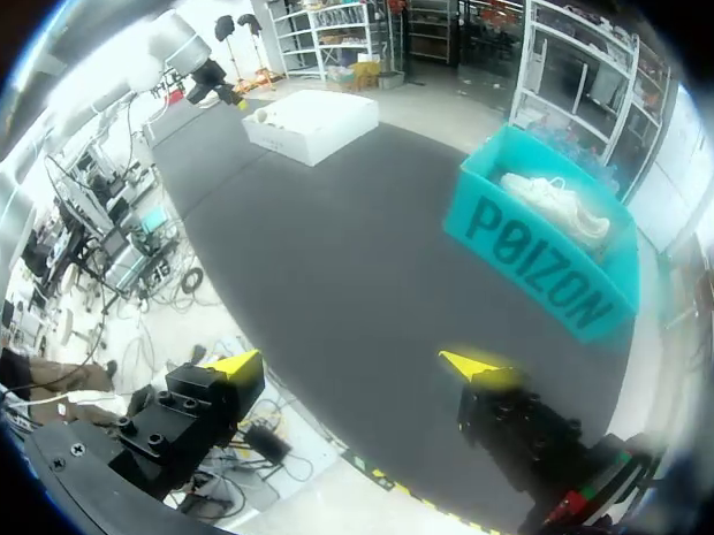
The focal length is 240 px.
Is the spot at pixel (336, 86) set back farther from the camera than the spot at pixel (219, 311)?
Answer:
yep
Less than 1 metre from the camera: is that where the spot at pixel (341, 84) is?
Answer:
nope
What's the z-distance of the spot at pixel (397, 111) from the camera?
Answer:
2.31 metres
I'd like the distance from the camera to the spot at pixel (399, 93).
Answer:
2.61 metres
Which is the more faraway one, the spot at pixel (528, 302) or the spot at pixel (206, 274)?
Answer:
the spot at pixel (206, 274)
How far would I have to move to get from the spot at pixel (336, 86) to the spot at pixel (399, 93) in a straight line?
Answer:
0.84 metres
